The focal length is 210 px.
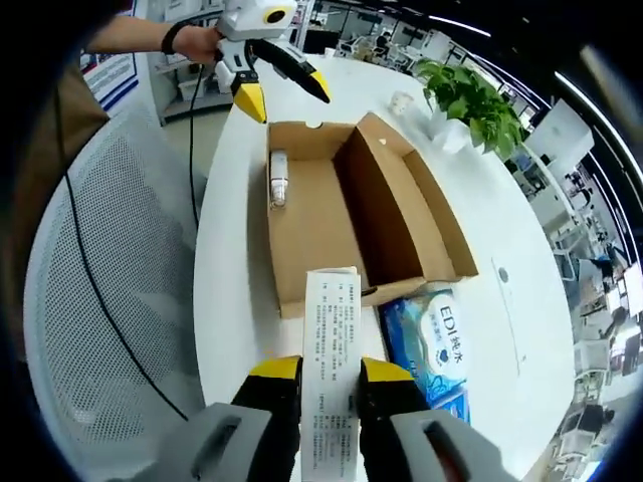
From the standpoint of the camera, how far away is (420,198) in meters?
0.36

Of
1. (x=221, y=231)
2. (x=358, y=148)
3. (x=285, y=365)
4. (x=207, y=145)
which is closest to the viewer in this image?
(x=285, y=365)

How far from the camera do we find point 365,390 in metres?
0.07

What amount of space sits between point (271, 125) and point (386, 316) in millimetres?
339

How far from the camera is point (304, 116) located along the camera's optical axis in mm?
453

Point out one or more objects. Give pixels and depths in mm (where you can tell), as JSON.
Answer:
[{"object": "mesh chair", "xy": [70, 321]}, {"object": "shoe box", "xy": [342, 211], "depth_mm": 333}, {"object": "white packet", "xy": [332, 341], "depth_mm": 91}]

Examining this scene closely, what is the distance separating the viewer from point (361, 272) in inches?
11.58

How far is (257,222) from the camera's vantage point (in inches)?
11.68

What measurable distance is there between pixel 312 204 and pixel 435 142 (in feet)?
1.69

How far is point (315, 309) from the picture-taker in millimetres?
97

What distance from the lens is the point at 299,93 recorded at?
1.718 feet

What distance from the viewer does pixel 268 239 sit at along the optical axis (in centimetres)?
28.9

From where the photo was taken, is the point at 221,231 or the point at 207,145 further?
the point at 207,145

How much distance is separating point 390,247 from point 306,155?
0.771ft

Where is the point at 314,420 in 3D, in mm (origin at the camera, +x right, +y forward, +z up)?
(-7, 73, -71)

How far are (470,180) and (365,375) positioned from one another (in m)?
0.66

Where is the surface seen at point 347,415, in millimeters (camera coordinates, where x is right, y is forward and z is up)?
(7, 75, -70)

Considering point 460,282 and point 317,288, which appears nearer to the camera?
point 317,288
